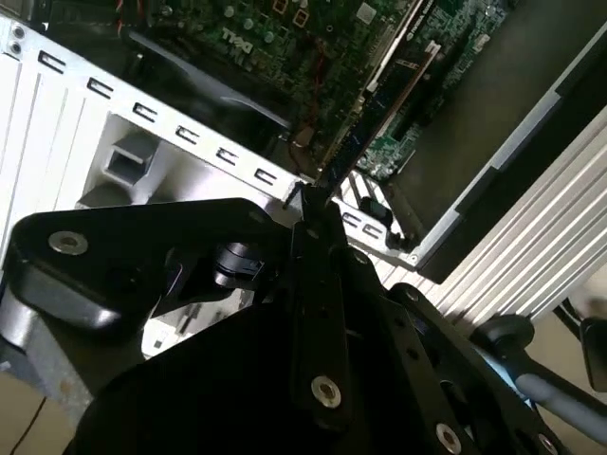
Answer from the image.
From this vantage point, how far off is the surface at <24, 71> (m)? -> 0.33
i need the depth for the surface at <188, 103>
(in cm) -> 20
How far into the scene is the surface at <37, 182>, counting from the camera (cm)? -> 38
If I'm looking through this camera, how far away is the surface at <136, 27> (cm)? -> 19
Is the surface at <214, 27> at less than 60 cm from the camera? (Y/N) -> Y.
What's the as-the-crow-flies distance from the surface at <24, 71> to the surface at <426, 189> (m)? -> 0.36
